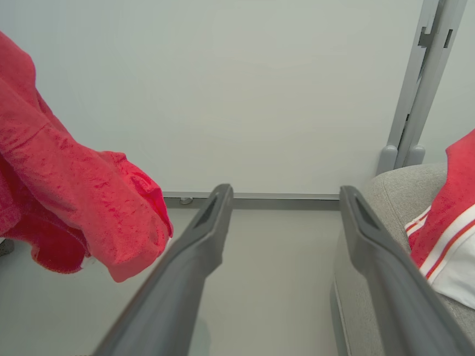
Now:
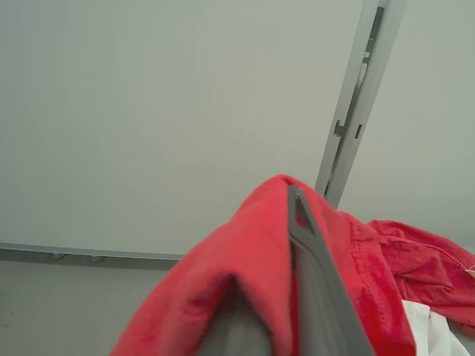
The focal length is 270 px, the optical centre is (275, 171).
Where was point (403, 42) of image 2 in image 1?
out of view
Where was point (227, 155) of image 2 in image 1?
[298, 84]
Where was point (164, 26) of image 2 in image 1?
out of view
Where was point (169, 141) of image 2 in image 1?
[239, 76]
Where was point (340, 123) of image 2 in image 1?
[426, 30]
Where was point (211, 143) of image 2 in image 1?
[281, 73]
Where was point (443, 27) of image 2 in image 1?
out of view
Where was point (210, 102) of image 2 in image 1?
[277, 26]
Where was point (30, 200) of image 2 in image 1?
[124, 149]
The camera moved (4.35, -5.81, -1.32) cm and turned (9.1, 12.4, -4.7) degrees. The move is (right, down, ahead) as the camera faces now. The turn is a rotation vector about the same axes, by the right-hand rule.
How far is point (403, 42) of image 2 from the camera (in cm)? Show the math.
Match in image 1: out of view, so can't triangulate
Depth ≈ 56.5 cm
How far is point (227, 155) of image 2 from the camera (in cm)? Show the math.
Match in image 1: (298, 84)
Lens distortion: small
Corrected for the turn = (298, 84) rotated by (-9.1, -12.4, 4.7) degrees = (245, 129)
Disparity in y = 129 - 155 = -26 px
Pixels from centre = 129 - 171 = -42 px
Depth = (focal length · move down - pixels from centre · move ahead) / disparity = (270 · (-5.81) - (-42) · (-1.32)) / (-26) = (-1568.7 - 55.44) / (-26) = -1624.14 / (-26) = 62.5 cm
